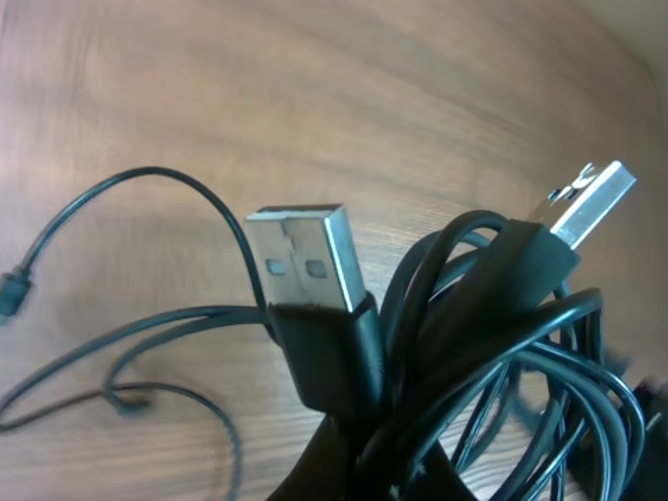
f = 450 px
the point at <607, 338> depth value (cm) = 57
shallower of the point at <213, 322> and the point at <59, 281> = point at <59, 281>
camera depth of the point at <376, 270> (cm) = 37
est. distance the point at <59, 281> to the point at <444, 117> (cm) = 34
the point at <607, 338>–the point at <376, 270> distance (cm) = 40
more distant of the point at <54, 415> / the point at <444, 117> = point at <444, 117>
the point at <398, 46> camera range (cm) = 40
line length the point at <398, 46> to the point at <54, 415> (cm) = 37
